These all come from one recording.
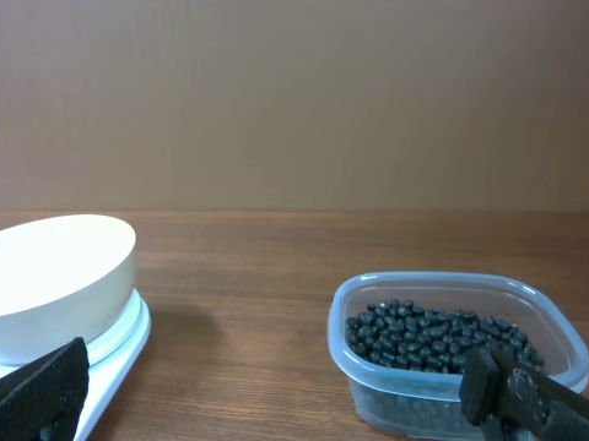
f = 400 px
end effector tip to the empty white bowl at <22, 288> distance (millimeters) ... 391
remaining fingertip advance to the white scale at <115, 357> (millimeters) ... 183
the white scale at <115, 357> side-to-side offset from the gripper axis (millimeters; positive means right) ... -141
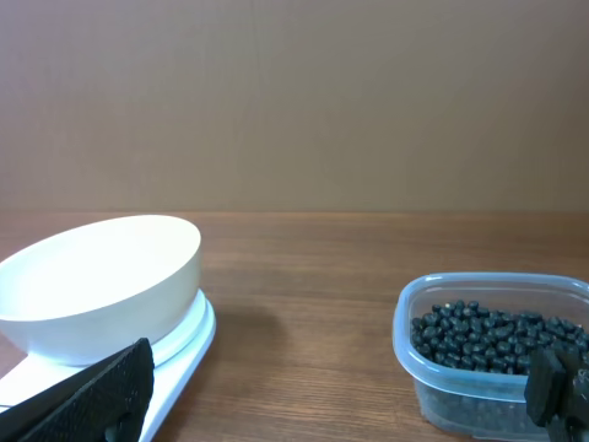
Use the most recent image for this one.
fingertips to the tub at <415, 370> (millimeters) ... 173
